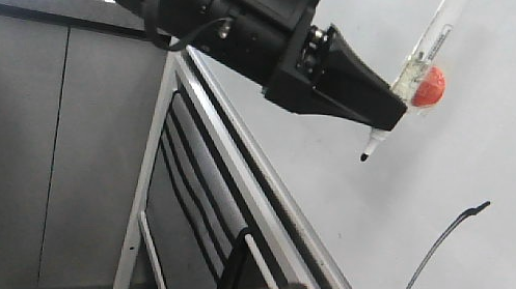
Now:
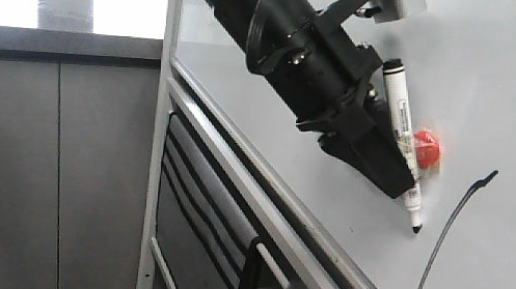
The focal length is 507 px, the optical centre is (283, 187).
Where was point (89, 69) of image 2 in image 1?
[98, 37]
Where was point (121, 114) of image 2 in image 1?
[125, 86]
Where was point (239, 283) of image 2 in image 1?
[223, 271]
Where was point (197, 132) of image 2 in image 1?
[199, 114]
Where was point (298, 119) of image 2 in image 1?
moved
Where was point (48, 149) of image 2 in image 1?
[47, 112]
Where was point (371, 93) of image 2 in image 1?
moved
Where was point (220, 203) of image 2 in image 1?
[214, 189]
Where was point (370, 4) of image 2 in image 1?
moved
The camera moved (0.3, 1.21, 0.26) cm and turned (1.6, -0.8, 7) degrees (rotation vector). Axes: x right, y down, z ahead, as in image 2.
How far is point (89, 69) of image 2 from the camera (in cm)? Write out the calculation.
Match in image 1: (98, 37)
Lens distortion: small
Corrected for the turn = (98, 37) rotated by (-1.6, 0.8, -7) degrees = (91, 76)
Shift in y = 76 - 69 = 7 px, too small to triangulate
Depth by eye: about 95.9 cm
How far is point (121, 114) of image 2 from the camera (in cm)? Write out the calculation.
Match in image 1: (125, 86)
Lens distortion: small
Corrected for the turn = (125, 86) rotated by (-1.6, 0.8, -7) degrees = (123, 120)
Shift in y = 120 - 114 = 6 px, too small to triangulate
Depth by eye: about 103.5 cm
